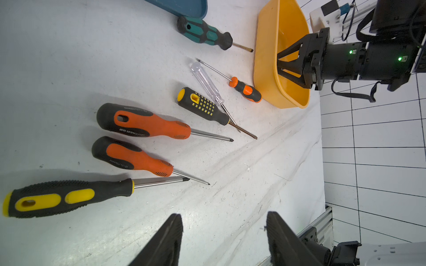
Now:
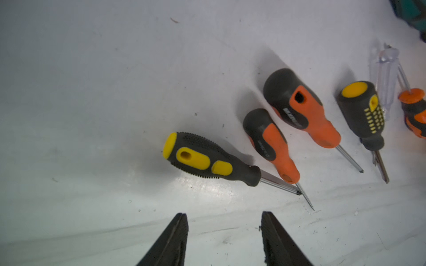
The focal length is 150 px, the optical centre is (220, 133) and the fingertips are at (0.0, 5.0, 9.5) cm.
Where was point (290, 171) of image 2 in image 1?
[158, 168]
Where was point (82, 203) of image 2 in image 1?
out of view
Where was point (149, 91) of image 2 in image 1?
out of view
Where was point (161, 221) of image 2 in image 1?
out of view
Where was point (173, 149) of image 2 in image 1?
[10, 204]
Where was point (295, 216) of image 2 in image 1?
[196, 196]
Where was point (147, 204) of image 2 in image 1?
out of view
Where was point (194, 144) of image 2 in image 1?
[34, 191]
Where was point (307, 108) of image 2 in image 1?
[134, 122]
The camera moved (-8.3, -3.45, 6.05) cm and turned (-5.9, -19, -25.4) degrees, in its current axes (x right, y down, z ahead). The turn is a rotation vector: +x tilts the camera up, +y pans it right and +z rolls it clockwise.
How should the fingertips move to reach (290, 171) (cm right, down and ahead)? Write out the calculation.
In image 1: (158, 168)
Lens distortion: small
With the camera's turn undone = (158, 168) rotated by (5.9, 19, 25.4) degrees = (205, 133)
Parallax in x = 205 - 290 = -85 px
Pixels from centre = 205 - 220 = -15 px
Depth = (focal length × move right - pixels from centre × move ahead) / parallax = (150 × (-8.3) - (-15) × 6.05) / (-85) = (-1245 - (-90.75)) / (-85) = -1154.25 / (-85) = 13.6 cm
Right of the camera ≈ 6.3 cm
Down from the camera ≈ 3.2 cm
Offset = (right, down, depth) - fingertips = (6.3, 3.2, 13.6) - (0.0, 5.0, 9.5) = (6.3, -1.8, 4.1) cm
Would the fingertips close on that exact spot? no
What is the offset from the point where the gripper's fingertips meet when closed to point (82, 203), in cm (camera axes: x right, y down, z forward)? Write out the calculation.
In image 1: out of view, so can't triangulate
Depth by eye ≈ 10.4 cm
Right of the camera ≈ -9.6 cm
Down from the camera ≈ 4.6 cm
Offset = (right, down, depth) - fingertips = (-9.6, 4.6, 10.4) - (0.0, 5.0, 9.5) = (-9.6, -0.4, 0.9) cm
Would the fingertips close on that exact spot? no
